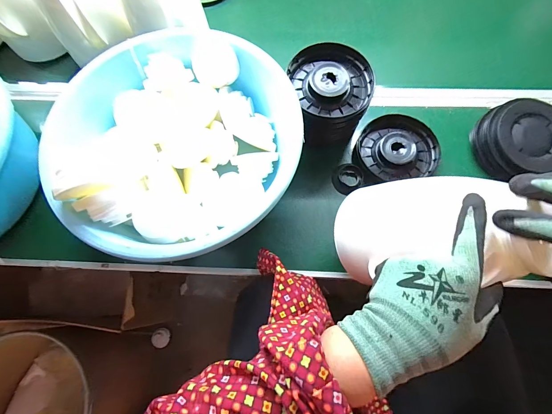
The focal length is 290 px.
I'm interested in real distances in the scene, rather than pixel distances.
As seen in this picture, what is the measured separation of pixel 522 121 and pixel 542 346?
1.726 ft

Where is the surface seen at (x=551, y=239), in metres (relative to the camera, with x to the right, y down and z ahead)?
(0.210, 0.025, 0.220)

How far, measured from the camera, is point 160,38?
477 millimetres

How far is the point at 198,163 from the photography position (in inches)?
19.31

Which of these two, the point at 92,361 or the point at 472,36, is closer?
the point at 92,361

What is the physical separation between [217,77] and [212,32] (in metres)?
0.07

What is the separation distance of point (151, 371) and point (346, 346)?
1035mm

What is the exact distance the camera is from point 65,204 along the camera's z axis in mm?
377

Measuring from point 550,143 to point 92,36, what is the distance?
2.640 ft

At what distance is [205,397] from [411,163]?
47.9 centimetres

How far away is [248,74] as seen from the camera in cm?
49.3

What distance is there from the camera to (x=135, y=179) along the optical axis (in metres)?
0.46

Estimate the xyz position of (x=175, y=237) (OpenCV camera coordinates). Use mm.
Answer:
(-148, 44, 424)

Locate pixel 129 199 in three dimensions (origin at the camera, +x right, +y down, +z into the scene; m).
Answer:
(-0.219, -0.012, 0.432)

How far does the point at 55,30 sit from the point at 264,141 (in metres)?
0.43

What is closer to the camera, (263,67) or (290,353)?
(290,353)

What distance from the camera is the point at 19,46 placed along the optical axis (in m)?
0.57

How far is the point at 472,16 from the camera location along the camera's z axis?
0.95 meters

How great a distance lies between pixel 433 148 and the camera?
53.0cm

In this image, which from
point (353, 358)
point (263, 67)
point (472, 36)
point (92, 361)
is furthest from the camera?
point (472, 36)

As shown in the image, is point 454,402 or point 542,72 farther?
point 542,72

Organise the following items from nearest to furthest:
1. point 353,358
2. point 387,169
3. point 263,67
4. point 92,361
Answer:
1. point 353,358
2. point 263,67
3. point 387,169
4. point 92,361

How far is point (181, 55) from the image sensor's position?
0.48 meters
